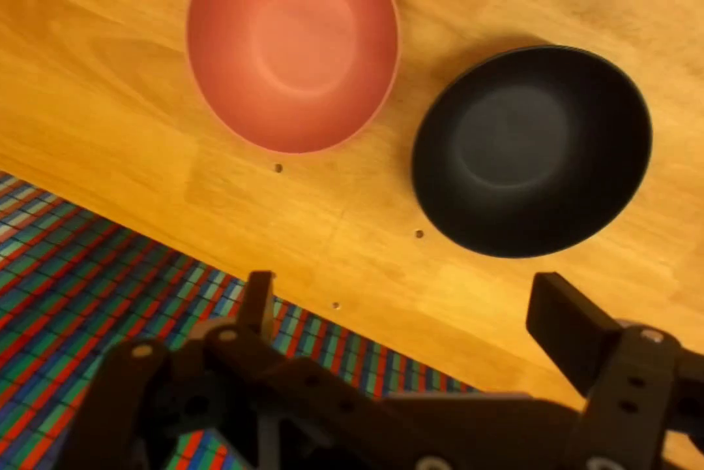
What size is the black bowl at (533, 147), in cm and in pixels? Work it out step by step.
Actual size ≈ 17.2 cm
Edges: (517, 50), (546, 253)
Apparent size = sqrt((546 - 517)^2 + (253 - 50)^2) = 205 px
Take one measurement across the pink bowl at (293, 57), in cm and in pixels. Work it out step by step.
Actual size ≈ 16.5 cm
Edges: (195, 76), (394, 76)
Apparent size = 394 - 195 = 199 px
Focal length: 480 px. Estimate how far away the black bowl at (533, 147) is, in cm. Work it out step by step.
Distance from the camera = focal length * actual size / apparent size = 480 * 17.2 / 205 = 40.3 cm
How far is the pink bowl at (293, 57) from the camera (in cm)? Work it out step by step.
Distance from the camera = focal length * actual size / apparent size = 480 * 16.5 / 199 = 39.8 cm
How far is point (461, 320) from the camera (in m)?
0.54
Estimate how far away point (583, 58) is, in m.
0.34
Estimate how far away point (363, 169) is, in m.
0.47
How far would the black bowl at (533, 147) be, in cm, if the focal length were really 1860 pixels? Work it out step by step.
Distance from the camera = focal length * actual size / apparent size = 1860 * 17.2 / 205 = 156.1 cm
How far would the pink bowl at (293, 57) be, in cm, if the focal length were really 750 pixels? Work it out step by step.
Distance from the camera = focal length * actual size / apparent size = 750 * 16.5 / 199 = 62.2 cm
